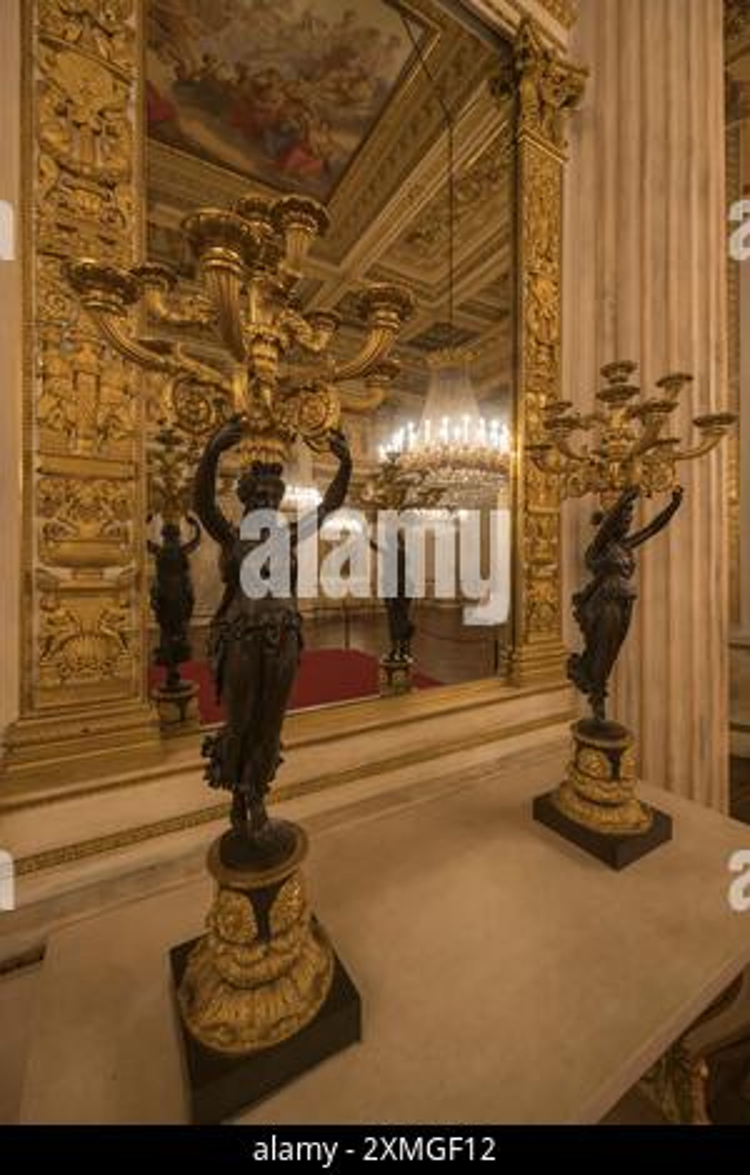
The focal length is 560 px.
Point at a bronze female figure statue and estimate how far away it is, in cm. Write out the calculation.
Position in the image: (256, 648)
Endpoints: (241, 423), (246, 863)
Size in pixels = √((246 - 241)² + (863 - 423)²) = 440 px
True size ≈ 41.8 cm
Depth = focal length · true size / size in pixels = 560 · 41.8 / 440 = 53.2 cm
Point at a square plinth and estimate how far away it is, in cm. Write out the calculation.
Position in the image: (268, 1063)
Endpoints: (188, 1086), (361, 1008)
Size in pixels = √((361 - 188)² + (1086 - 1008)²) = 190 px
True size ≈ 17.0 cm
Depth = focal length · true size / size in pixels = 560 · 17.0 / 190 = 50.1 cm
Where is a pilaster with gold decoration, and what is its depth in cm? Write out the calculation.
Position in the image: (538, 341)
Endpoints: (533, 681), (538, 31)
Size in pixels = √((538 - 533)² + (681 - 31)²) = 650 px
True size ≈ 149.8 cm
Depth = focal length · true size / size in pixels = 560 · 149.8 / 650 = 129.1 cm
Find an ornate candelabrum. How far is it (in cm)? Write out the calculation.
Position in the image: (258, 638)
Endpoints: (251, 196), (258, 1096)
Size in pixels = √((258 - 251)² + (1096 - 196)²) = 900 px
True size ≈ 84.7 cm
Depth = focal length · true size / size in pixels = 560 · 84.7 / 900 = 52.7 cm
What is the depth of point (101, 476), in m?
0.787
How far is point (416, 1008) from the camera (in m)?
0.580
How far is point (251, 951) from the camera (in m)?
0.540
